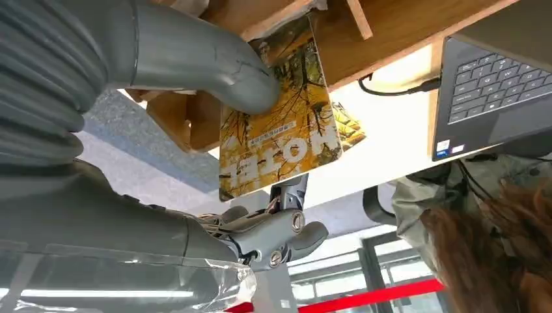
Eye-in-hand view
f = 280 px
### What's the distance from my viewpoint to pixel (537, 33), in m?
0.16

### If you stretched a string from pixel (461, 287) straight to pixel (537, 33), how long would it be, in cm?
55

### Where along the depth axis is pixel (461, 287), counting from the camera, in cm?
55

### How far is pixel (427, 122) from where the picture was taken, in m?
0.38

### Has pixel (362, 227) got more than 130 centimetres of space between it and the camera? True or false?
true

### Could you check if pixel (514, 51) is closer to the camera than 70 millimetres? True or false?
false

